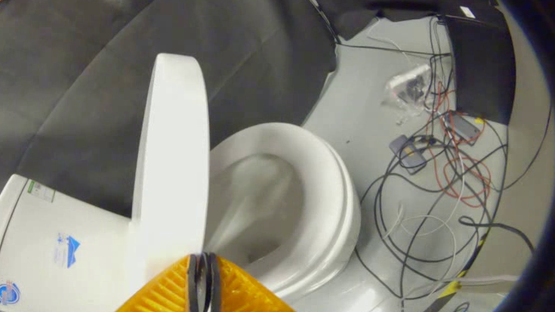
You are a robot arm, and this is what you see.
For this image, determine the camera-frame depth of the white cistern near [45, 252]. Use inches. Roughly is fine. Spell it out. ten inches
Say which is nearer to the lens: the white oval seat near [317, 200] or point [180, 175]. point [180, 175]
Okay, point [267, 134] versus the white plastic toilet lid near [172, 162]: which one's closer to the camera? the white plastic toilet lid near [172, 162]
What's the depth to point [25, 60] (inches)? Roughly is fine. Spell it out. twelve inches
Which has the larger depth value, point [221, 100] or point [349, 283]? point [221, 100]
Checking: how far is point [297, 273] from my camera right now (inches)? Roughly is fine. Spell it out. ten inches
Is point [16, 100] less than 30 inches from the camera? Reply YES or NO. YES
